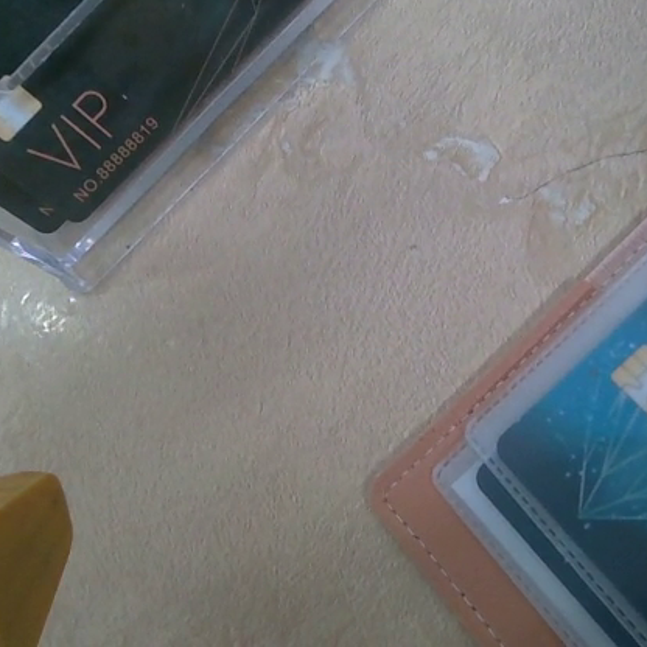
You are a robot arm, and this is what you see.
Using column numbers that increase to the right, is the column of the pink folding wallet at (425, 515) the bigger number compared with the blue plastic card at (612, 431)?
No.
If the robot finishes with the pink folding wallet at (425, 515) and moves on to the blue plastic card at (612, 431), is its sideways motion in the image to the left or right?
Right.
